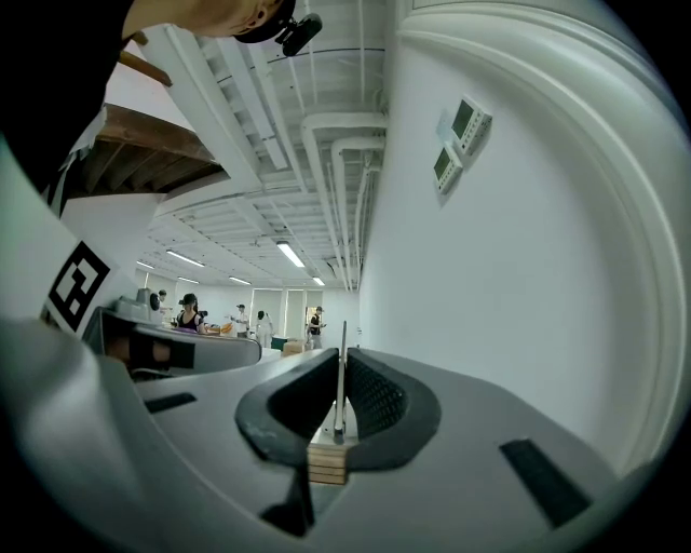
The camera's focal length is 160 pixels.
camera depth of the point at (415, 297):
53.9 centimeters.
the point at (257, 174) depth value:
128.5 centimeters.
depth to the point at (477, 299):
22.9 centimeters.
